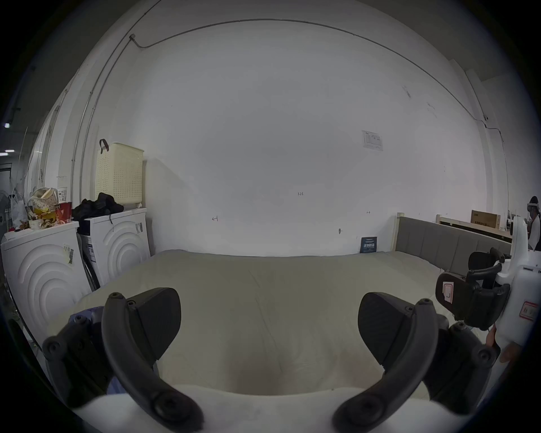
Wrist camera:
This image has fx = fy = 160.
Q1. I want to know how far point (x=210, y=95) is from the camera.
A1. 104.0 cm.

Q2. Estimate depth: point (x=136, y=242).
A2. 90.5 cm.

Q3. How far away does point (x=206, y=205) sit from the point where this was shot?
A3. 115.7 cm.

